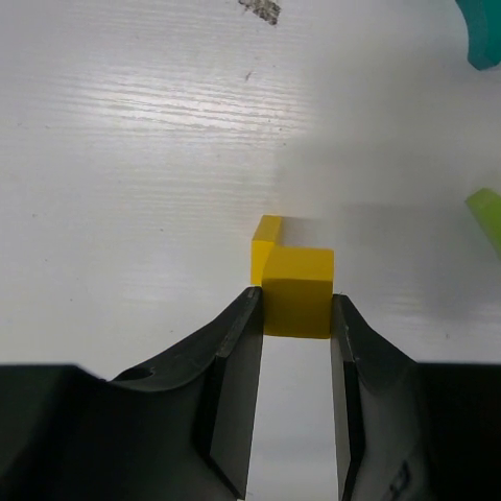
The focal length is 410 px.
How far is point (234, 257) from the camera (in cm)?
25.7
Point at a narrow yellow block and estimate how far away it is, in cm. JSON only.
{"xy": [297, 279], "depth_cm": 14.3}
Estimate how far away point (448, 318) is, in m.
0.269
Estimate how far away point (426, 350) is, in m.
0.277
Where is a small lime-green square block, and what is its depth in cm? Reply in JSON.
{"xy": [491, 209], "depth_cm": 21.9}
